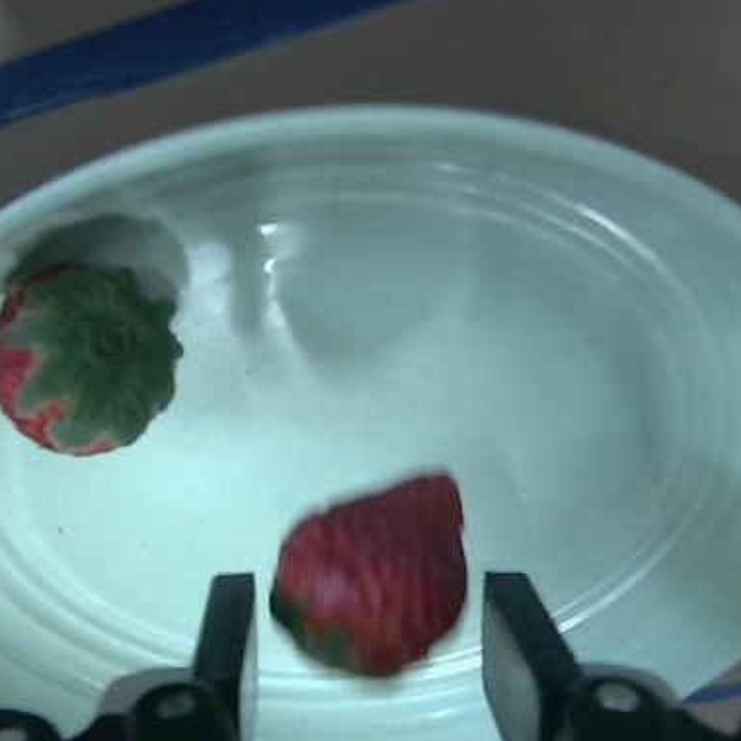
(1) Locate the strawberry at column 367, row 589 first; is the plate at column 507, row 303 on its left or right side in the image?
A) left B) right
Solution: B)
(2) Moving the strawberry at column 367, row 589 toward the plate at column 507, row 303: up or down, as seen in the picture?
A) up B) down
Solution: A)
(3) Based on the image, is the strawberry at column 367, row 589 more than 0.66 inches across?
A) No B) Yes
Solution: B)
